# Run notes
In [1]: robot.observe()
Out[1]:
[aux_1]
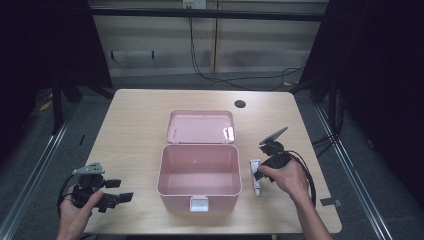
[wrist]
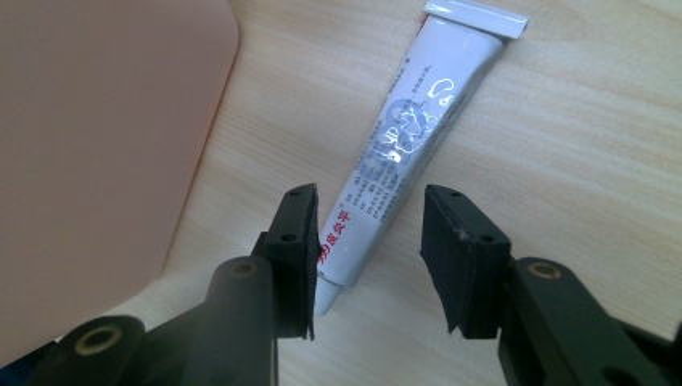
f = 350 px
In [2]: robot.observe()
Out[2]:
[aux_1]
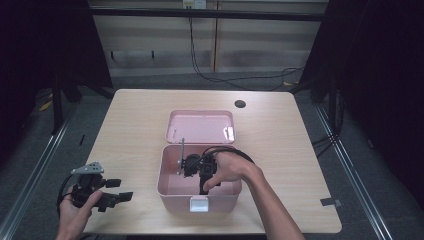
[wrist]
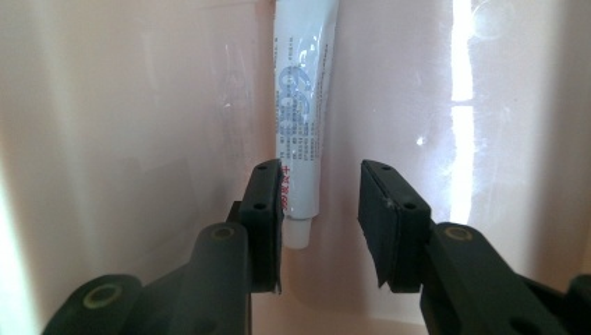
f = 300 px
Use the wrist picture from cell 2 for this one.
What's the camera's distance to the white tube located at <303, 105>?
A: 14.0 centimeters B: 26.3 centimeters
A

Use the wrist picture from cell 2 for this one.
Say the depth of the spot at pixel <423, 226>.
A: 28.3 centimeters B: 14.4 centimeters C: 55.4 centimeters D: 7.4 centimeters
D

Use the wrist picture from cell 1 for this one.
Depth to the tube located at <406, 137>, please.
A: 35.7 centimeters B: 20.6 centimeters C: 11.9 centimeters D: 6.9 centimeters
C

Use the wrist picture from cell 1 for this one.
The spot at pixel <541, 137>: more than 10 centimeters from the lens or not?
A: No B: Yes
B

